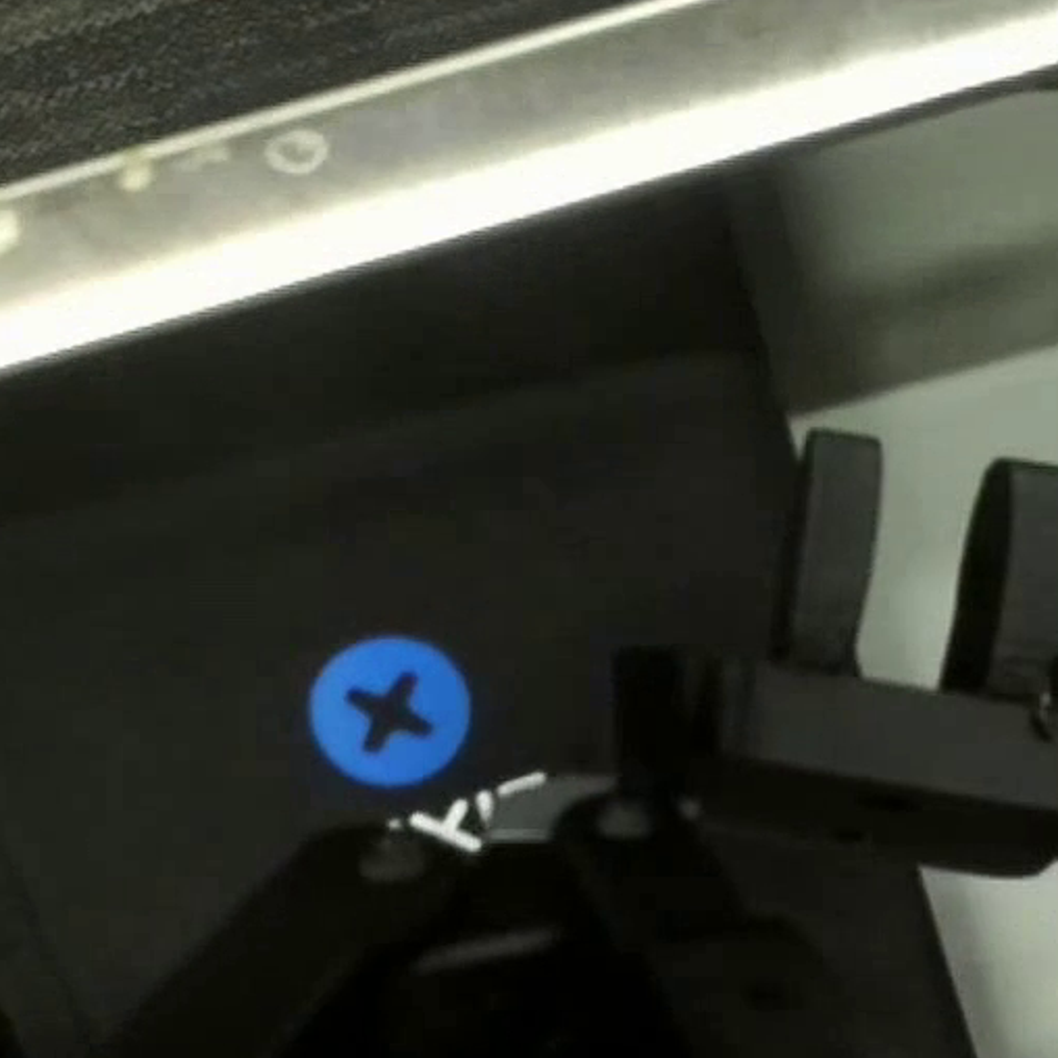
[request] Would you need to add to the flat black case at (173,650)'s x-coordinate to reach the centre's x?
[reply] Yes.
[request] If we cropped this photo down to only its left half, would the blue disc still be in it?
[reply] Yes.
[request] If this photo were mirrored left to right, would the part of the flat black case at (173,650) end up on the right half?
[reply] Yes.
